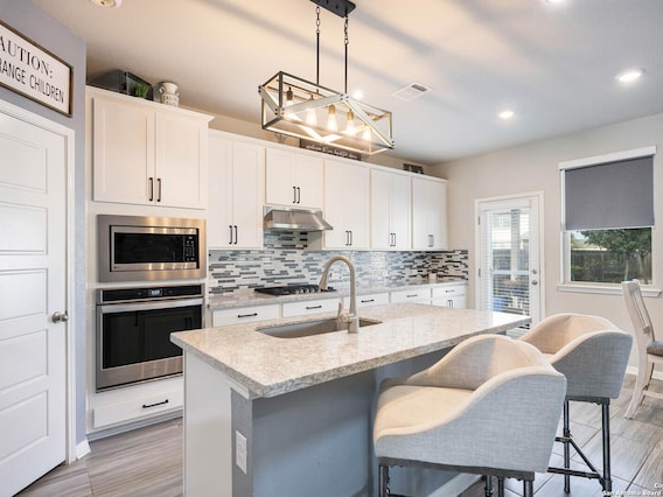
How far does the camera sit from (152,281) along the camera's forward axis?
2638mm

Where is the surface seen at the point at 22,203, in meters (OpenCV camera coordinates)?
(-1.63, -0.24, 1.94)

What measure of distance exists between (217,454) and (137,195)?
6.36 feet

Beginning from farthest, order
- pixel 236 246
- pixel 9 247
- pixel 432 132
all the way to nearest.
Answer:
pixel 432 132 → pixel 236 246 → pixel 9 247

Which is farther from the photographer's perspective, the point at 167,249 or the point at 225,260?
the point at 225,260

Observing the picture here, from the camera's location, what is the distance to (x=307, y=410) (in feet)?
4.47

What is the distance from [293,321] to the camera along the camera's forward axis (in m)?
1.98

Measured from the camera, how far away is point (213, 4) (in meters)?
1.98

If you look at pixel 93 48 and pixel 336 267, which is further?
pixel 336 267

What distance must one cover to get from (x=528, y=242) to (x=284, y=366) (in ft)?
14.1

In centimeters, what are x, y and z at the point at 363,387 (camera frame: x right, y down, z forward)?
(14, 60, 157)

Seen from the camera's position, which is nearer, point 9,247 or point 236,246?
point 9,247

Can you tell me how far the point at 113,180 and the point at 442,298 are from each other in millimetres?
3964

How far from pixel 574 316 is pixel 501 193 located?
10.1 ft

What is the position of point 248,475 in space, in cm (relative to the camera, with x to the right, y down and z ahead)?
(-27, 75, 121)

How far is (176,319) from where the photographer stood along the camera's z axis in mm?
2724

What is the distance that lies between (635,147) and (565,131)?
654mm

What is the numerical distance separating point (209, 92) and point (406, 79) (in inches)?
64.0

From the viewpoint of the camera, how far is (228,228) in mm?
3272

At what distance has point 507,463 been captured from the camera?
1071 mm

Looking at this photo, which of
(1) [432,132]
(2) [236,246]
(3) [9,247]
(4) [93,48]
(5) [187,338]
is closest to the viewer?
(5) [187,338]

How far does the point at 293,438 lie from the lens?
4.30ft

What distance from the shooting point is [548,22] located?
84.4 inches
